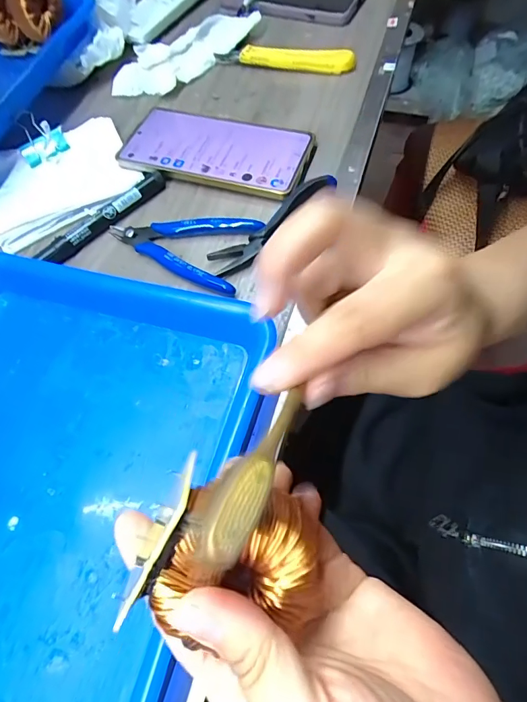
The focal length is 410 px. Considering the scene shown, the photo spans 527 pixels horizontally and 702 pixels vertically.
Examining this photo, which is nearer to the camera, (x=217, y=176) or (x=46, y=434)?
(x=46, y=434)

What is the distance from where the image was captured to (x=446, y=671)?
0.132 m

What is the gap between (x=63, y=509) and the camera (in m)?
0.250

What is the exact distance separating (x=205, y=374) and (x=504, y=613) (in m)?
0.240

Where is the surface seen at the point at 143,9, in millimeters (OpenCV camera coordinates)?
(-132, -377, 453)

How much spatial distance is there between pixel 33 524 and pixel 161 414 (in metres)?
0.098

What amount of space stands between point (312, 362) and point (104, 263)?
0.250 m

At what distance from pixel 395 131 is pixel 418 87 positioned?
12.7 centimetres

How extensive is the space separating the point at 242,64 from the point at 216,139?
12.1cm

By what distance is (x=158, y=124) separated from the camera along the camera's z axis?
376 millimetres

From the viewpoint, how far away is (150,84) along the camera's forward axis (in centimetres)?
41.5

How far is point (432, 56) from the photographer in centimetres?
126.2

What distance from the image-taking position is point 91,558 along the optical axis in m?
0.237

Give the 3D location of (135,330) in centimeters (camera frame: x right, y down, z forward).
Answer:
(-9.3, -1.5, 30.0)

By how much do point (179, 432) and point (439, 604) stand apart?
215 mm

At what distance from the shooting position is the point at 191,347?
0.949 ft

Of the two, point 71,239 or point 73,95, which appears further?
point 73,95

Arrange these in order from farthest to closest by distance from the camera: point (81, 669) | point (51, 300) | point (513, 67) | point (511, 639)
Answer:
point (513, 67) > point (51, 300) > point (511, 639) > point (81, 669)

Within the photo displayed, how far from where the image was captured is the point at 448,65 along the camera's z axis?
4.179 feet

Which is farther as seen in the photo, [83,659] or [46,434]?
[46,434]

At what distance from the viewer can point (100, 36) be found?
41.2 centimetres

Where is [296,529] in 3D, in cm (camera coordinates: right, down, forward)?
(1.1, 5.7, 13.1)

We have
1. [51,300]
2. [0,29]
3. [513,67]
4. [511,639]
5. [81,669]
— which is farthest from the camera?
[513,67]
